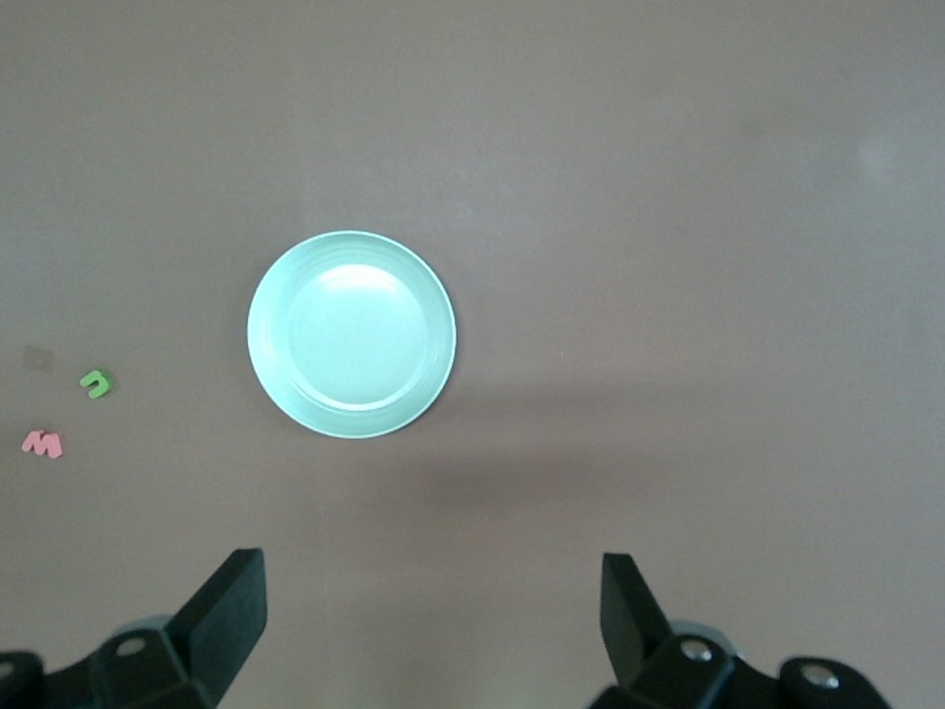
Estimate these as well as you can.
(1) How far do I shift left or right to line up with the blue plate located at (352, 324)?
A. right 11cm
B. left 11cm
Solution: B
(2) Distance from the jaw tips to the blue plate along the approach axis?
A. 24cm
B. 41cm
C. 15cm
D. 9cm
Solution: B
(3) What's the vertical misalignment between the gripper heading and the blue plate, seen in the wrist cam?
A. up 5cm
B. down 5cm
Solution: A
